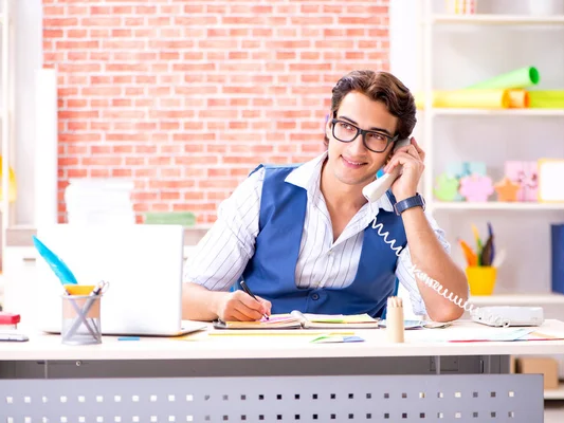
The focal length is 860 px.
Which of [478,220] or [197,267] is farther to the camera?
[478,220]

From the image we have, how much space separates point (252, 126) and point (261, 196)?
214 centimetres

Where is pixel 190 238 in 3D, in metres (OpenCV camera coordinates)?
(-0.43, 0.13, 4.10)

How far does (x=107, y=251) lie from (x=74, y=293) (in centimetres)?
13

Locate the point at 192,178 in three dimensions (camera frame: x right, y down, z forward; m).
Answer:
(-0.48, -0.18, 4.61)

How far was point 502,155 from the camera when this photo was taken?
4523mm

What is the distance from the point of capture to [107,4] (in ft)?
15.0

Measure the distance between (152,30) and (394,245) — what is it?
8.32ft

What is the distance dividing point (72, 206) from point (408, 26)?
198cm

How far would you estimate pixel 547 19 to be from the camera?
4270 millimetres

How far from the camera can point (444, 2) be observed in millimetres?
4534

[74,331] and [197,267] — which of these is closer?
[74,331]

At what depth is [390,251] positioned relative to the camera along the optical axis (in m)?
2.51

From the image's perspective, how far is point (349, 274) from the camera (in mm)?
2489

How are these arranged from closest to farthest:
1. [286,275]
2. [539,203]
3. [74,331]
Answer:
[74,331], [286,275], [539,203]

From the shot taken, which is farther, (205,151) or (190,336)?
(205,151)

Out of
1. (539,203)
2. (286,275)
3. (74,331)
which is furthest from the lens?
(539,203)

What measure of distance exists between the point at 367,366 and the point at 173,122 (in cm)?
289

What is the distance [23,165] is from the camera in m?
4.49

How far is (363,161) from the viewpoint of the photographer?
7.85ft

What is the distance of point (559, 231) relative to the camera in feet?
14.2

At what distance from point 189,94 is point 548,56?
1.90m

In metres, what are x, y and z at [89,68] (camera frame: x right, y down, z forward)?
(-1.02, -0.76, 4.57)
